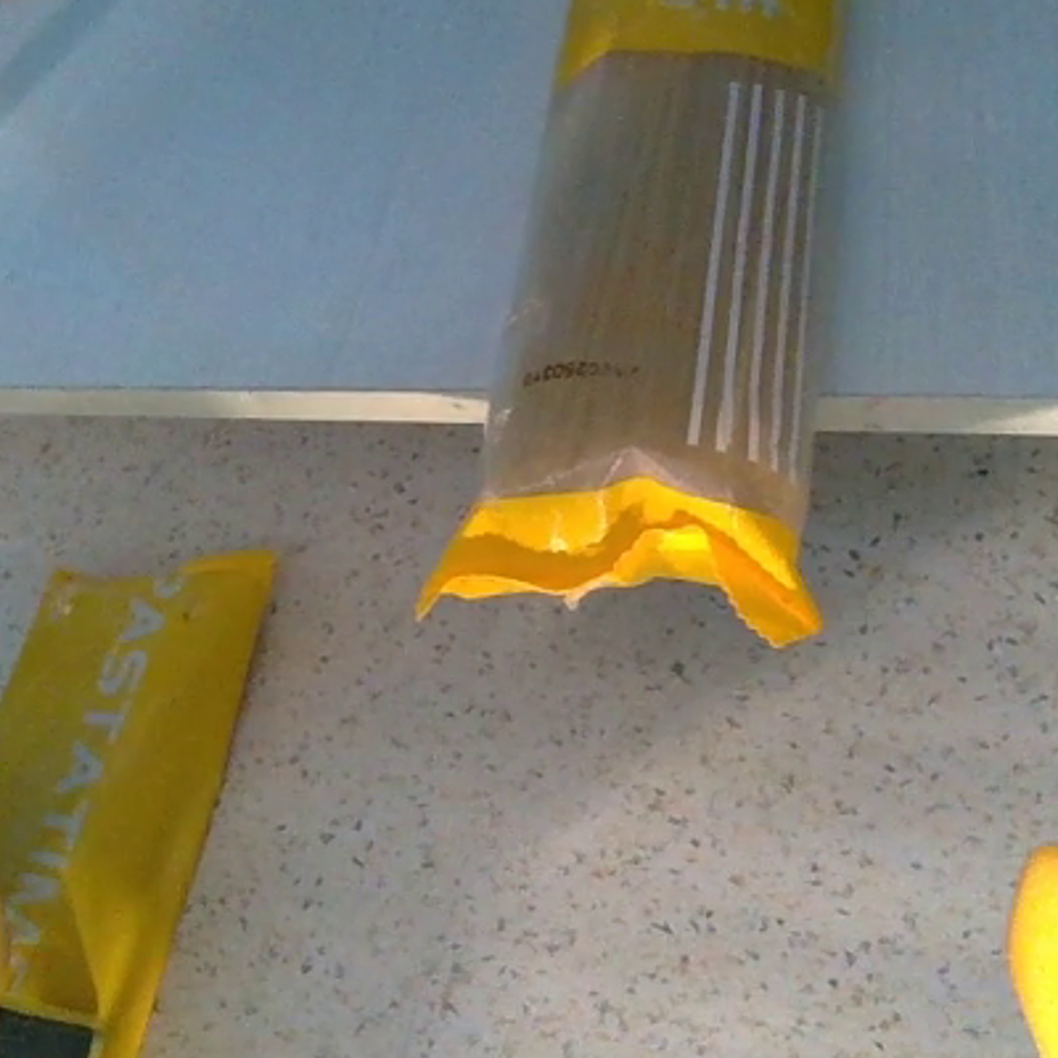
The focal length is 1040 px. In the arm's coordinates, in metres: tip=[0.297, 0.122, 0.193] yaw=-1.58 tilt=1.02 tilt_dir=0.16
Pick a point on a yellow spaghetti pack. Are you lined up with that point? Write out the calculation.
Yellow spaghetti pack: at (651, 403)
Going straight down, the gripper lands at: (708, 1040)
Gap right in the picture ≈ 0.011 m, ignoring height (the point only appears left of the landing spot because of the viewpoint)
Gap up in the picture ≈ 0.111 m
Picture right, in the arm's axes = (cos(yaw), sin(yaw)) = (cos(-1.58), sin(-1.58)) = (-0.009, -1.000)
Picture up, in the arm's axes = (-sin(yaw), cos(yaw)) = (1.000, -0.009)
Move = gap right · picture right + gap up · picture up = 0.011 · (-0.009, -1.000) + 0.111 · (1.000, -0.009) = (0.111, -0.012) m
Target = tip + move = (0.297, 0.122) + (0.111, -0.012) = (0.408, 0.110) m
Distance to move = √(0.111² + (-0.012)²) = 0.112 m
Lined up (within 0.02 m)? 0.112 ≥ 0.02, so no
